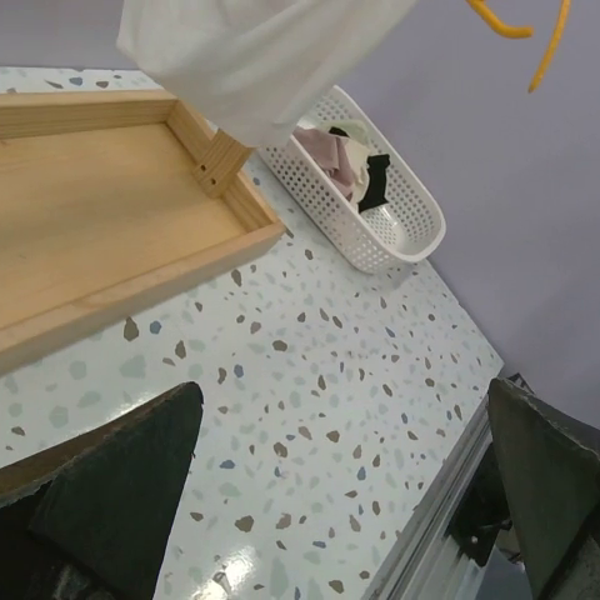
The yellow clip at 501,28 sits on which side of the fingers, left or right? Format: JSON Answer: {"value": "right"}
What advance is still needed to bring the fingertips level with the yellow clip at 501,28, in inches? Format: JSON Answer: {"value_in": 10.5}
